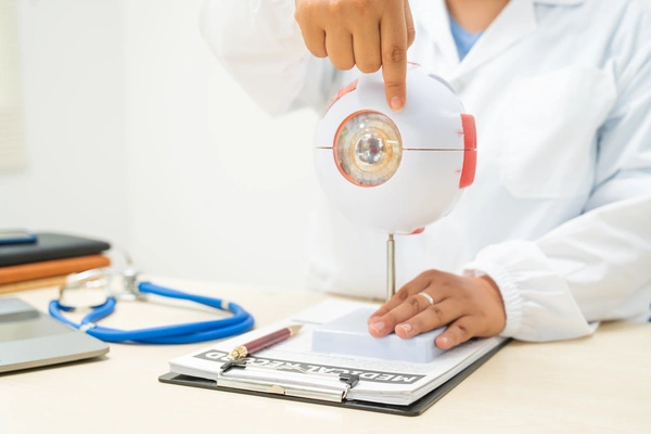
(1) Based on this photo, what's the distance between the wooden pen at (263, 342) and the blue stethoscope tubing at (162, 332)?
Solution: 4.6 inches
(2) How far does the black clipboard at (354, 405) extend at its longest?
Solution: 11.6 inches
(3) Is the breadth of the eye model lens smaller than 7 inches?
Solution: Yes
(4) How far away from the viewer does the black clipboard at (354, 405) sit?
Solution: 37.0 inches
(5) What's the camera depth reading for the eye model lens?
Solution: 40.7 inches
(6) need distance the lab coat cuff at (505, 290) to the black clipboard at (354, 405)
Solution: 12.0 inches
